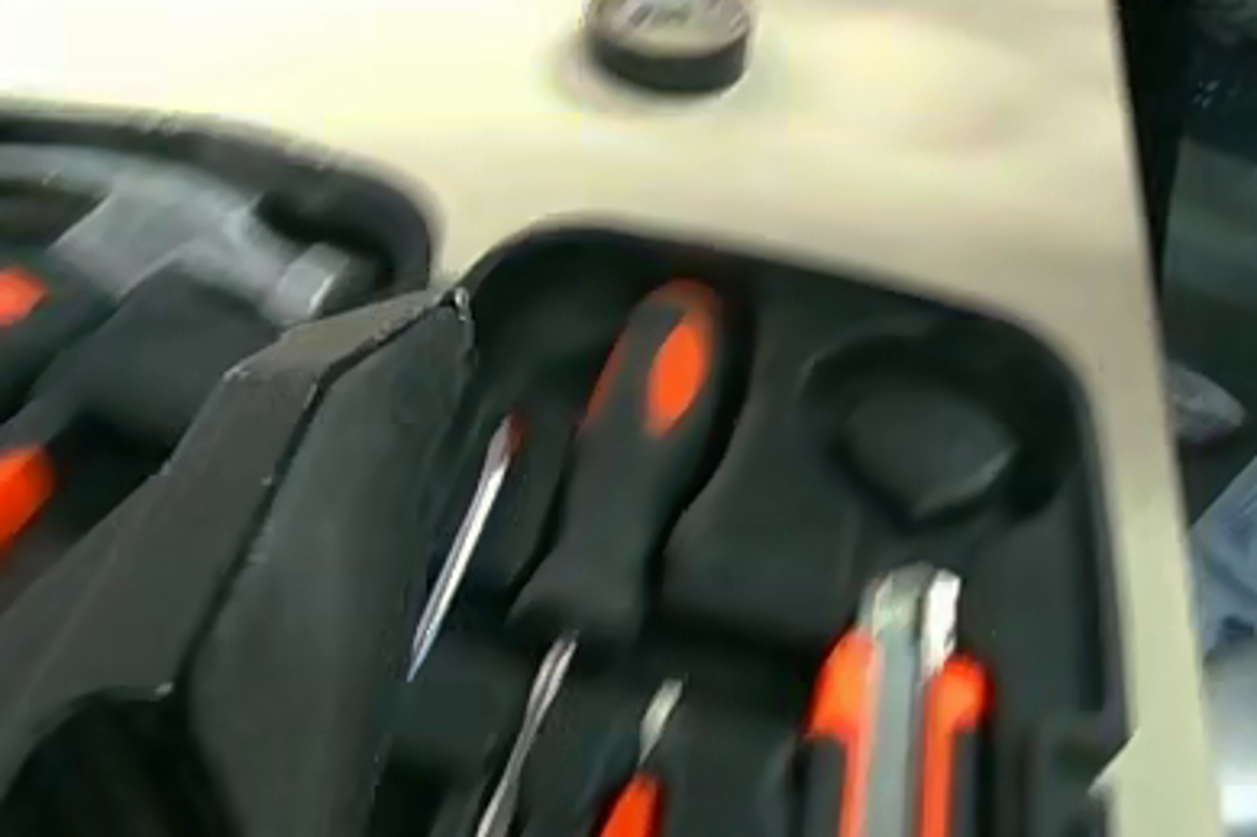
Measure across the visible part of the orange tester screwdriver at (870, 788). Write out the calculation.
True size ≈ 2.8 cm
Edges: (806, 781), (973, 801)
Size in pixels = √((973 - 806)² + (801 - 781)²) = 168 px
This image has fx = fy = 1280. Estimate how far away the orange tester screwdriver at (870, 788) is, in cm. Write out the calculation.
Distance = focal length · true size / size in pixels = 1280 · 2.8 / 168 = 21.3 cm
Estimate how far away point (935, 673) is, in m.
0.228
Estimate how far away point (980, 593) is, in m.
0.241
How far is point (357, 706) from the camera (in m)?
0.077
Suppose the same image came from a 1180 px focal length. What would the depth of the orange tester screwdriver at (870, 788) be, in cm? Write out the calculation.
Distance = focal length · true size / size in pixels = 1180 · 2.8 / 168 = 19.7 cm
